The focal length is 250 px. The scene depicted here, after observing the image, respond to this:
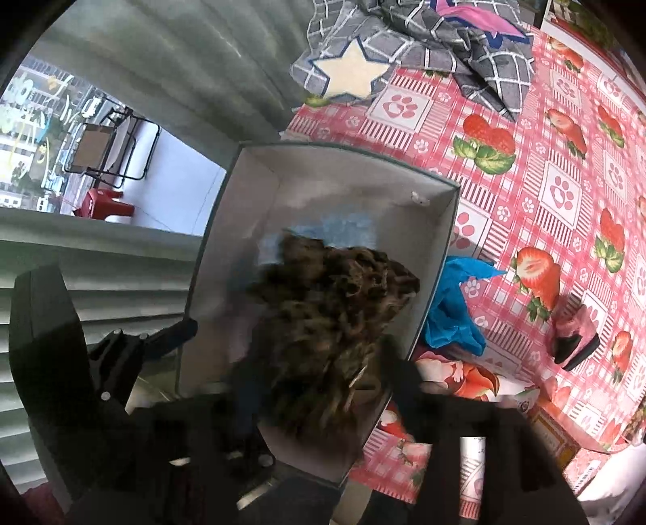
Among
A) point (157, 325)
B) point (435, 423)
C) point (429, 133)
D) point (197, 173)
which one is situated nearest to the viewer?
point (435, 423)

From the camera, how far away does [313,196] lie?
0.26m

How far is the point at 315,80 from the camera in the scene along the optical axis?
275mm

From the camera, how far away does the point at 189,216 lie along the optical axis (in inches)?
44.08

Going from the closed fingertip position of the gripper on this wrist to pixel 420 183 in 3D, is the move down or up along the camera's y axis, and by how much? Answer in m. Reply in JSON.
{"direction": "up", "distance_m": 0.110}

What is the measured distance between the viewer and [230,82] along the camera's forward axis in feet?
1.79

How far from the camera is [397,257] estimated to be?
9.61 inches

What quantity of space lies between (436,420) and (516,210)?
0.27 m

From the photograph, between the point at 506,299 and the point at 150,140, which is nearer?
the point at 506,299

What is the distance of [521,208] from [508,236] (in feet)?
0.14

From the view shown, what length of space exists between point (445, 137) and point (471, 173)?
0.05 meters

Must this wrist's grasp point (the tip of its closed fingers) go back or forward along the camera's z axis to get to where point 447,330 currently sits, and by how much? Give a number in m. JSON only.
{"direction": "forward", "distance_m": 0.061}

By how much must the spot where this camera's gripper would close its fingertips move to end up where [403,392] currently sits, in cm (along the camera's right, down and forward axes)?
(2.7, 0.5, -5.0)

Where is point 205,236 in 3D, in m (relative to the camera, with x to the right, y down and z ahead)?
(-0.113, -0.037, 0.214)

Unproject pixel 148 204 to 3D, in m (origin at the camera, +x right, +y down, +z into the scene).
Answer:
(-1.071, -0.432, 1.193)

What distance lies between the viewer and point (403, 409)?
7.6 cm

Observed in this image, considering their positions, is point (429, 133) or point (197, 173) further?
point (197, 173)

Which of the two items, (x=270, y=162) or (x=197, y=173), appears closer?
(x=270, y=162)

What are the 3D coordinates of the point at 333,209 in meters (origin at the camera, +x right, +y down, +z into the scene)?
(0.009, -0.070, 0.259)

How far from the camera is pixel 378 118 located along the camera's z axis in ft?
0.87

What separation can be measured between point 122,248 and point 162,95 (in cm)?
40.3

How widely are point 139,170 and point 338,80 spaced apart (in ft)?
5.41

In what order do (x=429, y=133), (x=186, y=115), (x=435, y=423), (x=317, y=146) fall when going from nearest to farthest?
1. (x=435, y=423)
2. (x=317, y=146)
3. (x=429, y=133)
4. (x=186, y=115)

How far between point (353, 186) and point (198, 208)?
111.8cm

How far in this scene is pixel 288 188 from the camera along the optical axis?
0.874ft

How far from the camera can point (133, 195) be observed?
4.038 ft

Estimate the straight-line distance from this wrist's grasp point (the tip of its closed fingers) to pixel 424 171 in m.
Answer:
0.14
